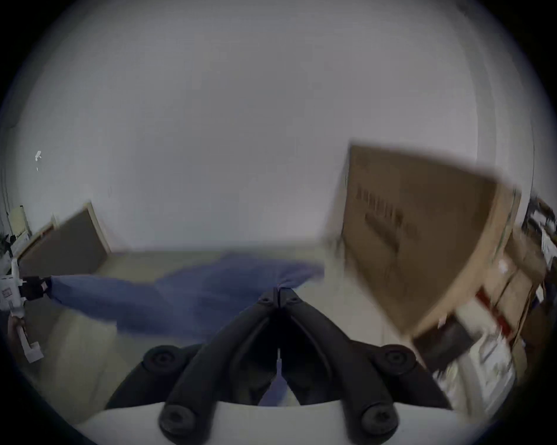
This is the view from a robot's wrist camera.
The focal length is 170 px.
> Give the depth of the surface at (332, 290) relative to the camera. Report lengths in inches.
20.6 in
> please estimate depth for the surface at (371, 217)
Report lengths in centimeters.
54.5 cm
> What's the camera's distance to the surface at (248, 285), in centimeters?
56.3 cm
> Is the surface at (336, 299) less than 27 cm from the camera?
no
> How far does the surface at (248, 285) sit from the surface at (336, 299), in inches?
12.0 in
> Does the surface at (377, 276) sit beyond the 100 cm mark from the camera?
no
